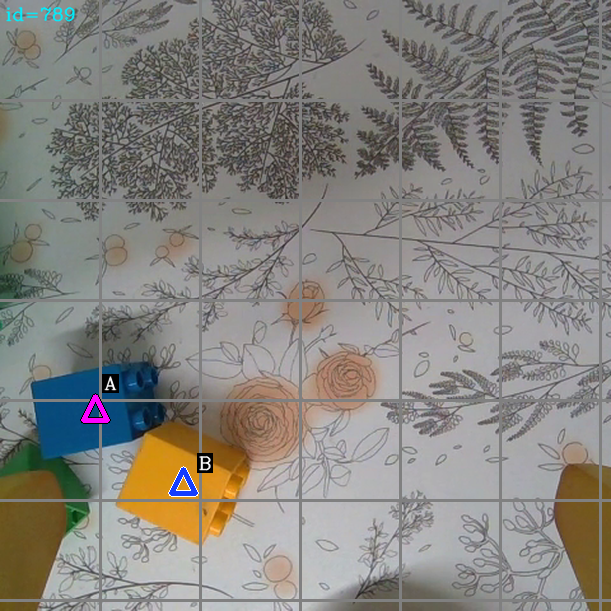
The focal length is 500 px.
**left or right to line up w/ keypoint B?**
Left.

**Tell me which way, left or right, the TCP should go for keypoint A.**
Left.

